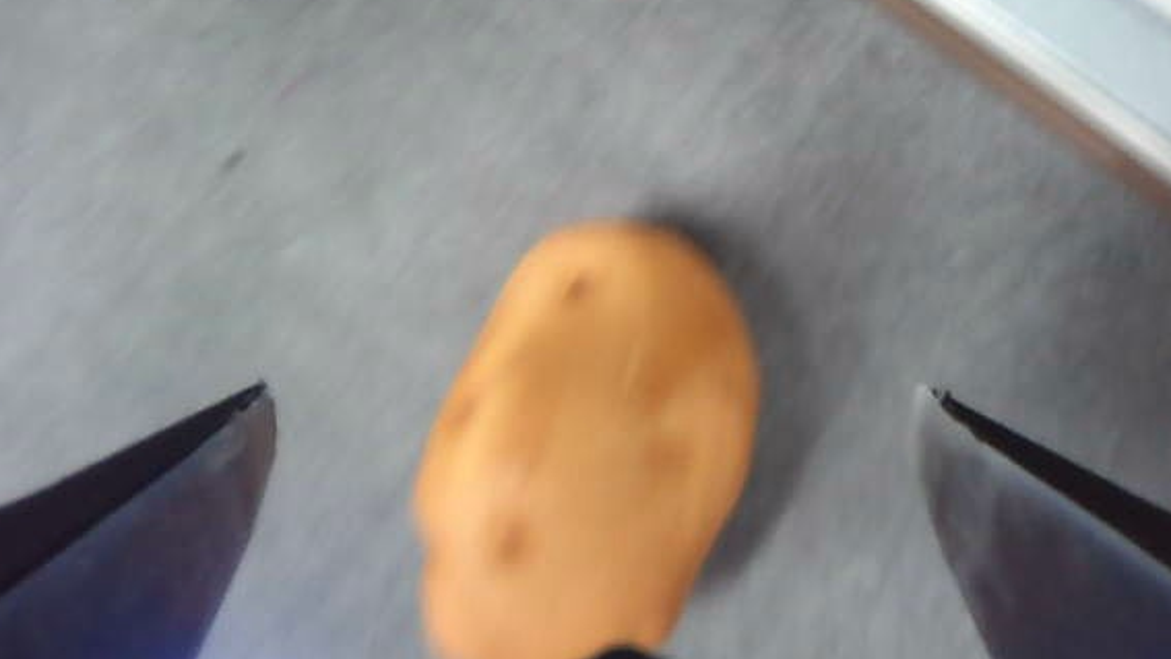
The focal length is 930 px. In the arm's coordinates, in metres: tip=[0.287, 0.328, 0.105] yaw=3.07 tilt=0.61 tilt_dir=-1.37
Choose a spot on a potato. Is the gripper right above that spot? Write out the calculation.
Potato: at (589, 443)
Where the gripper would land: (645, 415)
Offset right in the image ≈ -0.010 m
Offset up in the image ≈ -0.005 m
Image right, in the arm's axes = (cos(yaw), sin(yaw)) = (cos(3.07), sin(3.07)) = (-0.997, 0.072)
Image up, in the arm's axes = (-sin(yaw), cos(yaw)) = (-0.072, -0.997)
Move = offset right * image right + offset up * image up = -0.010 * (-0.997, 0.072) + (-0.005) * (-0.072, -0.997) = (0.010, 0.004) m
Goal = tip + move = (0.287, 0.328) + (0.010, 0.004) = (0.297, 0.332) m
Length of the move = sqrt(0.010^2 + 0.004^2) = 0.011 m
Lined up (within 0.02 m)? 0.011 < 0.02, so yes
